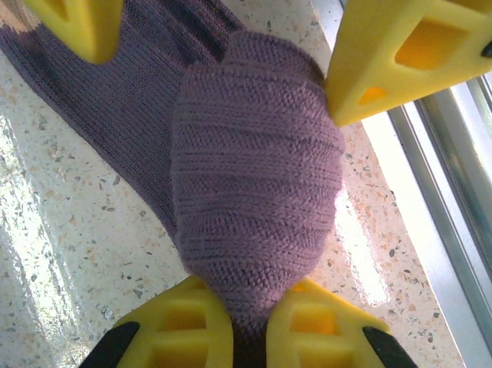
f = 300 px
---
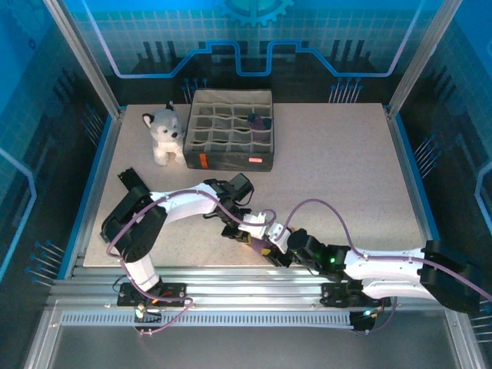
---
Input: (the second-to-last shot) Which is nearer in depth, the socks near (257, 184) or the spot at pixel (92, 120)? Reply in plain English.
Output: Of the socks near (257, 184) and the spot at pixel (92, 120), the one in front from the camera's view is the socks near (257, 184).
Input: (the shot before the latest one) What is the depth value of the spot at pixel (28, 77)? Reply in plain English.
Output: Looking through the camera, the spot at pixel (28, 77) is about 0.117 meters away.
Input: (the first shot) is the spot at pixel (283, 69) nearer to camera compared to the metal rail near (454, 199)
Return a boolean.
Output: True
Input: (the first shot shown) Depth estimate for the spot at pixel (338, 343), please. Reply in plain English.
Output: The z-distance from the camera to the spot at pixel (338, 343) is 0.056 meters.
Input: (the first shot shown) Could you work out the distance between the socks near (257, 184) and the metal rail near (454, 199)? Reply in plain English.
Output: The estimated distance from the metal rail near (454, 199) to the socks near (257, 184) is 0.130 meters.
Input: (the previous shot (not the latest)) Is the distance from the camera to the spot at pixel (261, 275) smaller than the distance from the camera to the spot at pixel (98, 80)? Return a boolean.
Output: True
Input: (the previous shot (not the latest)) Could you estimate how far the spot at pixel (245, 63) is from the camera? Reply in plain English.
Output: From the lens, the spot at pixel (245, 63) is about 0.071 meters away.
